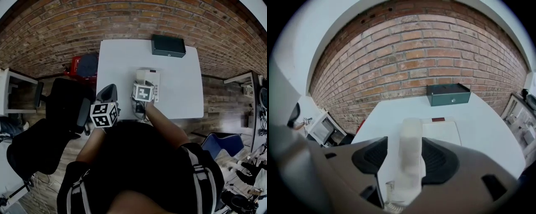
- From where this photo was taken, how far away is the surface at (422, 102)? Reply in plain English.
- Maybe 0.389 metres.
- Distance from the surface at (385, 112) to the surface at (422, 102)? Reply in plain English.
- Close to 0.241 metres.
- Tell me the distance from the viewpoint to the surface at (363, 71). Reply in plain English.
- About 0.390 metres from the camera.
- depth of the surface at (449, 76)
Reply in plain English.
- The camera is 0.346 metres from the surface at (449, 76).
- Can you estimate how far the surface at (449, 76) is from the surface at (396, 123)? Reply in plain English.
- approx 0.447 metres
